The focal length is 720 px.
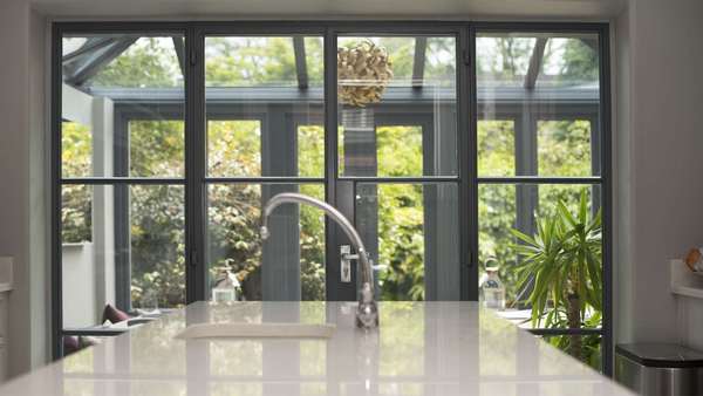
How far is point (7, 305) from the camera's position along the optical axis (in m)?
4.04

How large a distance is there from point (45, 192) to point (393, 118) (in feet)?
6.75

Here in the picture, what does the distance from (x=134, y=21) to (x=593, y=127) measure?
9.08ft

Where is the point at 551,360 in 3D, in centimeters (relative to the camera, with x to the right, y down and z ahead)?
(36, 30, 132)

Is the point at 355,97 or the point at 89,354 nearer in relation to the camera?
the point at 89,354

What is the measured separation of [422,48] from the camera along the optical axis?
4.27 metres

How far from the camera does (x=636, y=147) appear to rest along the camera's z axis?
12.8 feet

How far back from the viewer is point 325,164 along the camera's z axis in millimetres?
4203

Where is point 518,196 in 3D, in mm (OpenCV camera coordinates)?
(970, -10, 4211)

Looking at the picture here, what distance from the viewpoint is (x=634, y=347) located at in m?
3.80

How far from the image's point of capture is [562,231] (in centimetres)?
421

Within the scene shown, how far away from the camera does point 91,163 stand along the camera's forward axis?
422cm

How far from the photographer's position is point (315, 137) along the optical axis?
422 cm

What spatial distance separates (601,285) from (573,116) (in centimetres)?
100

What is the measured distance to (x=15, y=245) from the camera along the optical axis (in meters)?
4.00

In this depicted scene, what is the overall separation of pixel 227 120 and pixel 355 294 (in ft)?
4.16

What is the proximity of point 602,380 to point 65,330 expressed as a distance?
12.4 feet

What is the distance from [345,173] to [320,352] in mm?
2810

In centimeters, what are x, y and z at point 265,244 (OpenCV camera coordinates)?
(-50, 27, 423)

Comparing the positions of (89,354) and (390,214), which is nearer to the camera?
(89,354)
